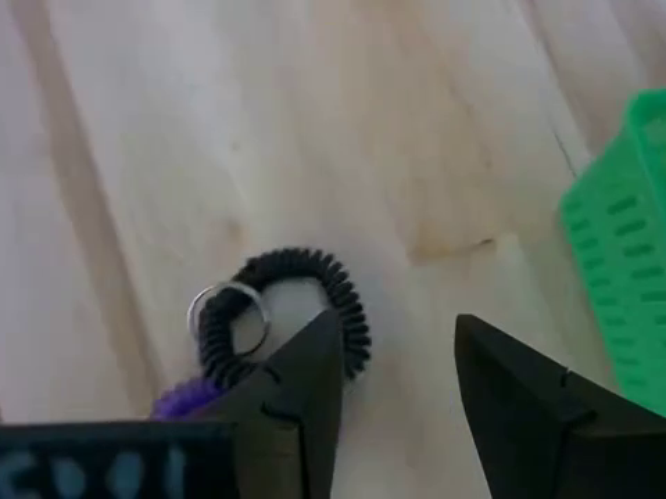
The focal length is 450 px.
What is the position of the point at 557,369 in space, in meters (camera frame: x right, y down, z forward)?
(0.038, 0.020, 0.073)

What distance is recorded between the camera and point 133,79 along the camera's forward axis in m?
0.18

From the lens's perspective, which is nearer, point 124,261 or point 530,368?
point 530,368

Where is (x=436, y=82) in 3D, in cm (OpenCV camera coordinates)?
(4.4, -7.1, 18.7)

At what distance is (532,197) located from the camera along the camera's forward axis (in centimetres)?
17.9

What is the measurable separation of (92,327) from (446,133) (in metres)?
0.15

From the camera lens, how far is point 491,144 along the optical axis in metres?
0.18

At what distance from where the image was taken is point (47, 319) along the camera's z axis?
0.15 m

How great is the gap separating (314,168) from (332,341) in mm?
98

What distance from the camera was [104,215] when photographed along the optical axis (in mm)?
161

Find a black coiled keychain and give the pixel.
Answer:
[287, 312]

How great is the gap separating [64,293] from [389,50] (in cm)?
15.3

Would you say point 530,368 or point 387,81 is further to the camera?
point 387,81

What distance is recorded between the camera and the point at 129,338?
0.15 meters

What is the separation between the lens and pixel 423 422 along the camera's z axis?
0.16m

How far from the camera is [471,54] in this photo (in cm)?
19.2

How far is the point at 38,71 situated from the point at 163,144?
0.05 m
